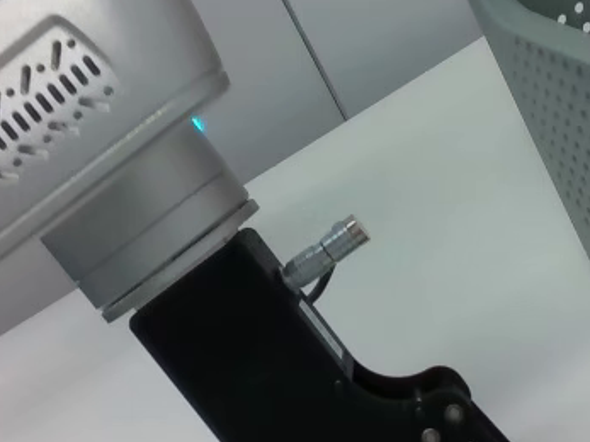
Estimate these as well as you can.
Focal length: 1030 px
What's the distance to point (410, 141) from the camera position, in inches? That's 27.2 inches.
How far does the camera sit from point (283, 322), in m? It's 0.288 meters away.
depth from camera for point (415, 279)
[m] About 0.552 meters from the camera.
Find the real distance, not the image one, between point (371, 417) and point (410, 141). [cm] Estimated: 41.8 centimeters.
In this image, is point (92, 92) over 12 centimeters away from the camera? Yes.
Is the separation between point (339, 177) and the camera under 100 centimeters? Yes.
